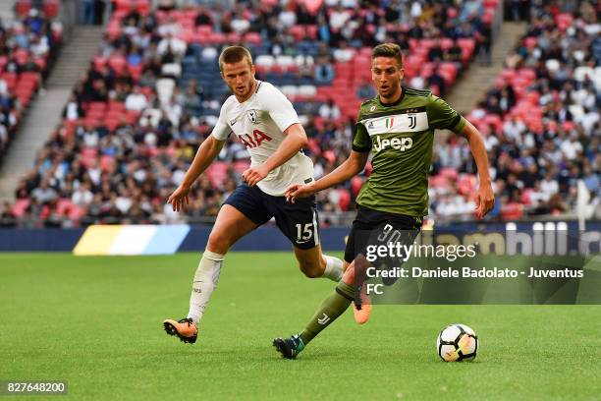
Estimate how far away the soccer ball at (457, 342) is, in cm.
1770.3
